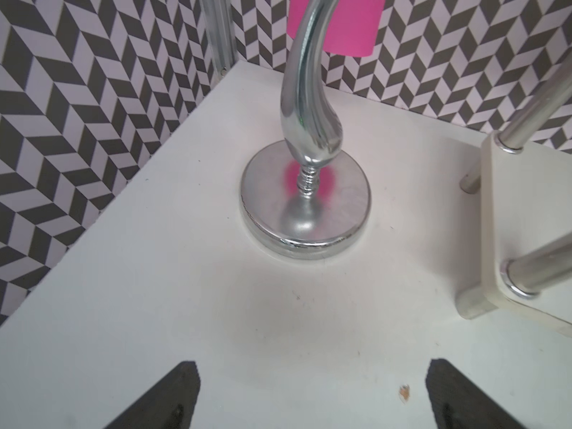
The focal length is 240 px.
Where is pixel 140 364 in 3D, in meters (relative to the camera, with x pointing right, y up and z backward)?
(-0.118, -0.116, -0.197)

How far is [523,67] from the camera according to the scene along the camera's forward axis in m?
0.313

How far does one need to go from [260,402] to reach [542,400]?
241 millimetres

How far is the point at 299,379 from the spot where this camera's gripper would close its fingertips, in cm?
12.4

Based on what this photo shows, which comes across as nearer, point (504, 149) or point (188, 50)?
point (504, 149)

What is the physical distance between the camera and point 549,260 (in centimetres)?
14.1

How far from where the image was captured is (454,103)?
1.232ft

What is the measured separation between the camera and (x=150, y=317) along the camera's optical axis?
21.8 centimetres

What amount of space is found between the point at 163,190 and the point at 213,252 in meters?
0.109

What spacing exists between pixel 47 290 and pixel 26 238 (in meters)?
0.048

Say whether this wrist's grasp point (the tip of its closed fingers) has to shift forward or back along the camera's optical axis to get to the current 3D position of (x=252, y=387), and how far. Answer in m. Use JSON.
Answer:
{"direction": "forward", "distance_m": 0.097}

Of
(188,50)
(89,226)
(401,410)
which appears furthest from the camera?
(188,50)

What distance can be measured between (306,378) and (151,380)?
12.5cm

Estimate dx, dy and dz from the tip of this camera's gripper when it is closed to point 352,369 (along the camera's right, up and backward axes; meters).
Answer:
(0.051, -0.069, -0.104)

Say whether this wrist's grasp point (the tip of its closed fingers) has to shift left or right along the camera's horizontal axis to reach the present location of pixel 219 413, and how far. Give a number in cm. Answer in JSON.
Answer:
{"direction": "left", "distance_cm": 5.7}

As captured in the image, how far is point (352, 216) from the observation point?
0.253 metres

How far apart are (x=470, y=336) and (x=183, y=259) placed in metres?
0.286

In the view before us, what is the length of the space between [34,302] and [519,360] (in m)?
0.451

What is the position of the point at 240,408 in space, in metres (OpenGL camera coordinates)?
(-0.036, -0.142, -0.182)

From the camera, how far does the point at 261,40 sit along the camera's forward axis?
42.3 cm

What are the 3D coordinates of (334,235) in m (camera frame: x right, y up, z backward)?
(0.050, -0.021, -0.242)

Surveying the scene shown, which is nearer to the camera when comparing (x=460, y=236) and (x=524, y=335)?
(x=524, y=335)

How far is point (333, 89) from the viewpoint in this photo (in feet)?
1.399

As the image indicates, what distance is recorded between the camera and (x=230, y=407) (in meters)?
0.182

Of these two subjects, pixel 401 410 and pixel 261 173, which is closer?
pixel 401 410

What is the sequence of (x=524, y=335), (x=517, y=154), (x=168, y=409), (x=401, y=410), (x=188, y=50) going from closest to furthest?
(x=168, y=409)
(x=401, y=410)
(x=524, y=335)
(x=517, y=154)
(x=188, y=50)

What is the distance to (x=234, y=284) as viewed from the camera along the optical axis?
9.24 inches
